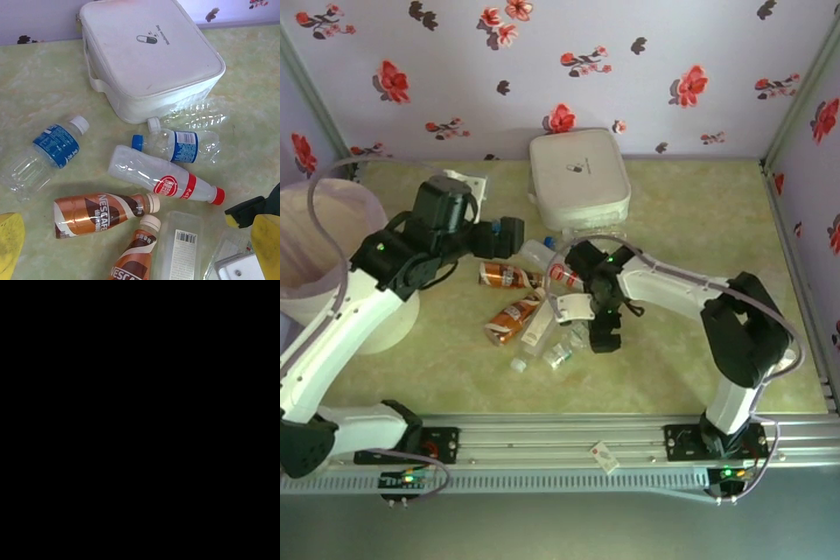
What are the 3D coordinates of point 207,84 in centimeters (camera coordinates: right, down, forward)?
(13.1, -10.6, 44.3)

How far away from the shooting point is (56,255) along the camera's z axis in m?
0.338

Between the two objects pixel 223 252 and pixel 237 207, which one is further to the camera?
pixel 223 252

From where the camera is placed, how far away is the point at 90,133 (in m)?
0.434

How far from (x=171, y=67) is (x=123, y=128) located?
14.5 centimetres

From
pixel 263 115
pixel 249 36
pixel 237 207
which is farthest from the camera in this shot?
pixel 249 36

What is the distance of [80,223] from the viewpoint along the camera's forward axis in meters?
0.309

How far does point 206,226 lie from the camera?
397mm

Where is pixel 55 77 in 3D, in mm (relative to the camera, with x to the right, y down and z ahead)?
(-178, -130, 475)

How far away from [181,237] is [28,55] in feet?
1.539

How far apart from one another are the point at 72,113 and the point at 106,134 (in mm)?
80

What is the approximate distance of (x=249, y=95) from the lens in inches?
21.51

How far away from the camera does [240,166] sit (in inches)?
18.08

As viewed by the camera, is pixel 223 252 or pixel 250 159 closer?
pixel 223 252

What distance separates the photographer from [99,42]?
416mm

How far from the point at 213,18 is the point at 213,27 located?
2.2cm

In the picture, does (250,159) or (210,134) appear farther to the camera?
(250,159)

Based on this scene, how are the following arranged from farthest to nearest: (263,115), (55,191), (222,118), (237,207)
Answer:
(263,115), (222,118), (55,191), (237,207)

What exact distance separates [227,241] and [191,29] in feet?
1.352

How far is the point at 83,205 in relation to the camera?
319 mm

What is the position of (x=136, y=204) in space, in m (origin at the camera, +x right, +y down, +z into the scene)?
(-0.006, 0.100, 0.354)

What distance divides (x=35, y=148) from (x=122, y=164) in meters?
0.135

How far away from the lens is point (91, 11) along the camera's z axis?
44.2 centimetres
